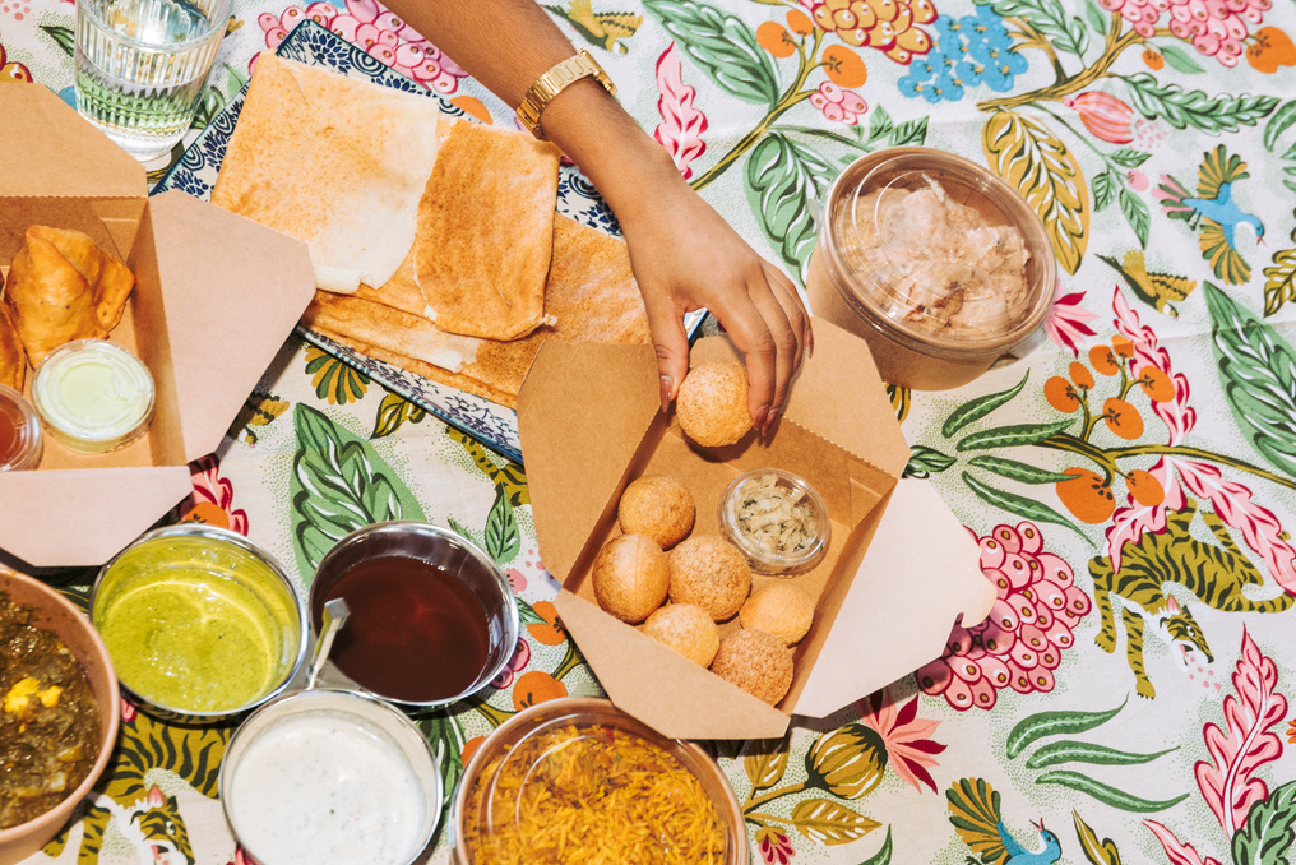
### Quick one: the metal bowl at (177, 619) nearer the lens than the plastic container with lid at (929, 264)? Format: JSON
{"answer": true}

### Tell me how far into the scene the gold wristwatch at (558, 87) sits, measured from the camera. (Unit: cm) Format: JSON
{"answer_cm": 81.6}

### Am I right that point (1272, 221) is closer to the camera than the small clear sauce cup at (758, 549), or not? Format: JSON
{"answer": false}

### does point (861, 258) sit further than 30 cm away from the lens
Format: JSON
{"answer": true}

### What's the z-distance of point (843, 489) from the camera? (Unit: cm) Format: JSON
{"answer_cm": 80.4}

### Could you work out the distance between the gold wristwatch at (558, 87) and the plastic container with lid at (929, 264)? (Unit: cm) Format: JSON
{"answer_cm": 24.7}

